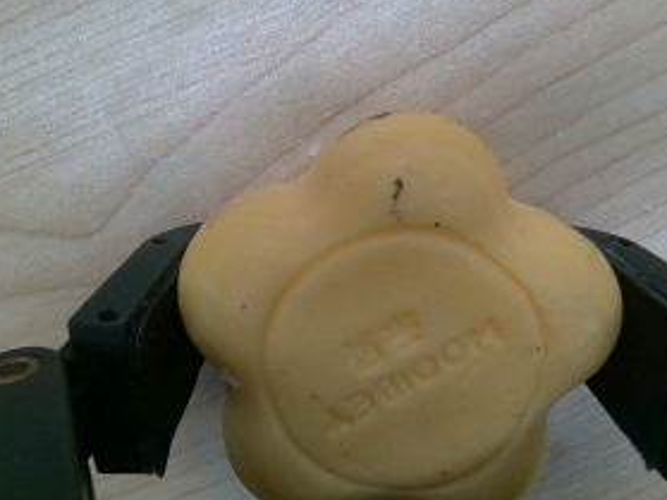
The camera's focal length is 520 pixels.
<question>Quick one: is the lumpy orange-yellow soap bar @ [402, 305] under 0.1 m wide?</question>
<answer>yes</answer>
